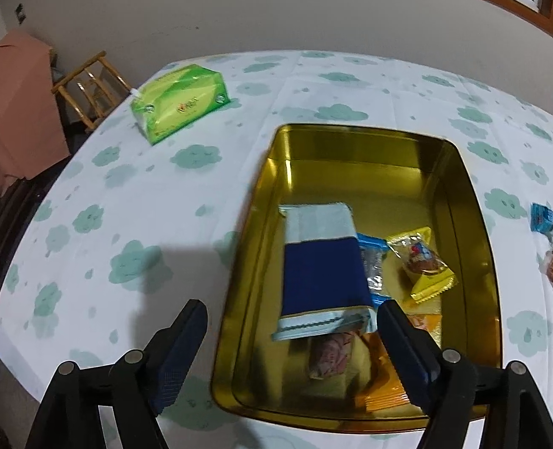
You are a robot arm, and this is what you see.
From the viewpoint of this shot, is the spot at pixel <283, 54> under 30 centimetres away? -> nope
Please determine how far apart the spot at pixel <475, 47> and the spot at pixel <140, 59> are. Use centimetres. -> Around 171.2 centimetres.
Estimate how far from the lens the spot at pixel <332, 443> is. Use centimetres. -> The spot at pixel <332, 443> sits about 12.6 centimetres away.
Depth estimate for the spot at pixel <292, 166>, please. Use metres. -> I'd estimate 0.259 metres.
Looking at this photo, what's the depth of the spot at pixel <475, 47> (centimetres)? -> Roughly 67.9 centimetres from the viewpoint.
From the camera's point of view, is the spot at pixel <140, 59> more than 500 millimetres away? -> yep
